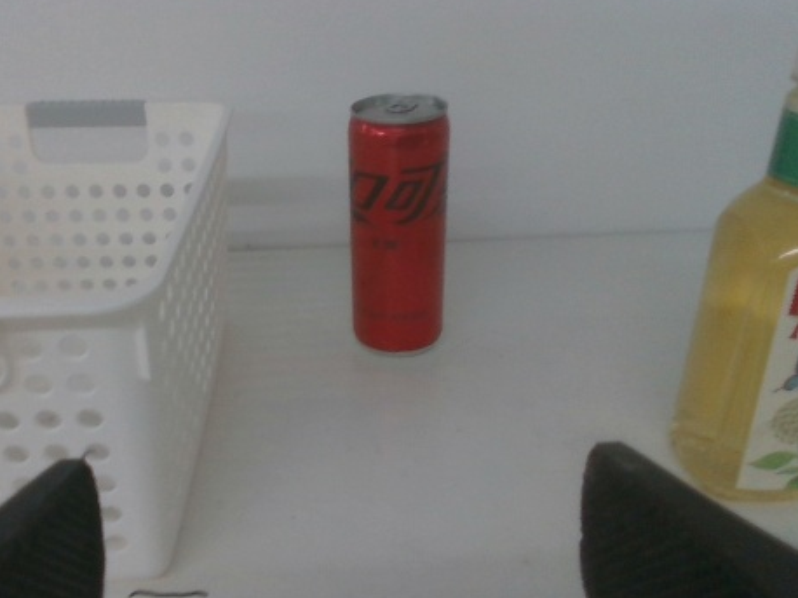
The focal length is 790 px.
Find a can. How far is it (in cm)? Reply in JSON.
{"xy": [396, 225], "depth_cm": 43.7}
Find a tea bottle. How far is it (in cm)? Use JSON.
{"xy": [788, 290], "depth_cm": 30.4}
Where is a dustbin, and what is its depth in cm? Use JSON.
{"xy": [108, 218], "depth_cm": 49.4}
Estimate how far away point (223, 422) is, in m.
0.437
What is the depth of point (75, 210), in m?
0.489
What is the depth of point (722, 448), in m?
0.355
